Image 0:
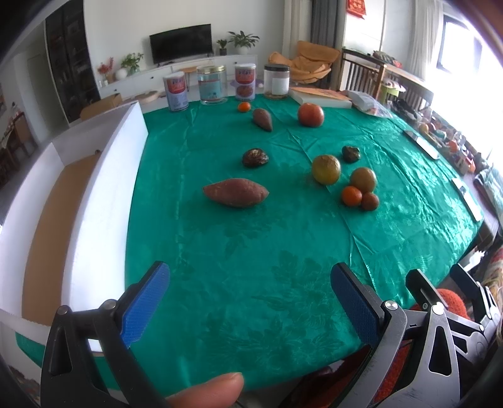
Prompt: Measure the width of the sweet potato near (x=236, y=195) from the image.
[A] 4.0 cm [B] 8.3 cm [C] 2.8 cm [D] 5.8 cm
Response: [A]

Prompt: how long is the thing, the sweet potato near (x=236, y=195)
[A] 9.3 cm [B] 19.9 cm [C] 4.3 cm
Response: [A]

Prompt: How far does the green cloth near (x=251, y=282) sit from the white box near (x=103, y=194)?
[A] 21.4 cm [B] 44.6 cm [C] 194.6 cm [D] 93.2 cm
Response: [A]

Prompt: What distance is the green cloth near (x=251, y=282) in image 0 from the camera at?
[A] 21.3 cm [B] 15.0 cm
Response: [A]

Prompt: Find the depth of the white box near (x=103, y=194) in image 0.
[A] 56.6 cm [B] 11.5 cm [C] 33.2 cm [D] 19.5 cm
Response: [D]

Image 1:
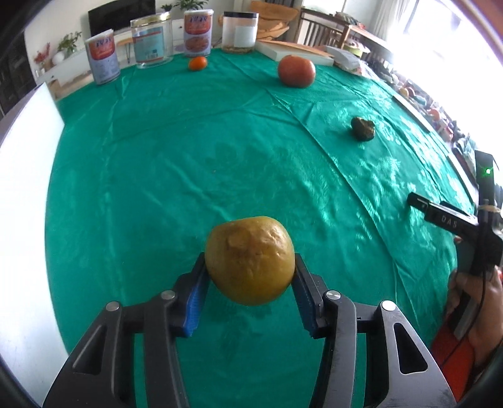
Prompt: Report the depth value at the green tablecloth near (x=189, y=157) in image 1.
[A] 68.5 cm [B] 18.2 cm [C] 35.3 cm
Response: [B]

